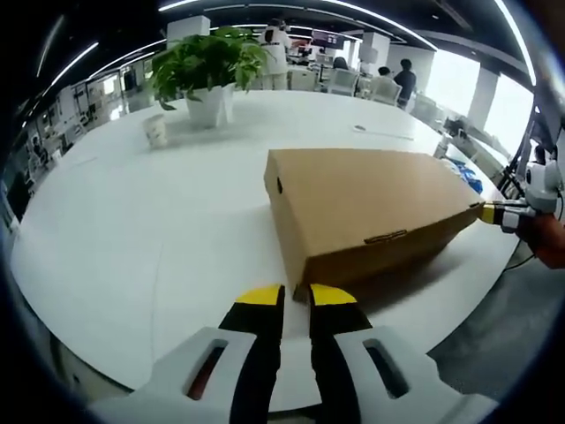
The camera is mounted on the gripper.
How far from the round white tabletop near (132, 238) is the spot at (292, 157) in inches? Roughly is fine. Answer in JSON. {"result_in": 10}
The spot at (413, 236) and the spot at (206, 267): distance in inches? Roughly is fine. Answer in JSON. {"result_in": 9}
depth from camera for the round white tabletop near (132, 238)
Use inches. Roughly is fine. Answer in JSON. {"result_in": 8}
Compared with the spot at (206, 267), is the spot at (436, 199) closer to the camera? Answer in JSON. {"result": true}
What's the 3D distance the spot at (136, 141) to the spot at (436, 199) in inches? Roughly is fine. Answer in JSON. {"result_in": 30}
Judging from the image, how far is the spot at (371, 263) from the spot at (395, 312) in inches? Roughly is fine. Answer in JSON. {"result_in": 4}
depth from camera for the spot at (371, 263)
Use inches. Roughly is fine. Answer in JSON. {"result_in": 6}
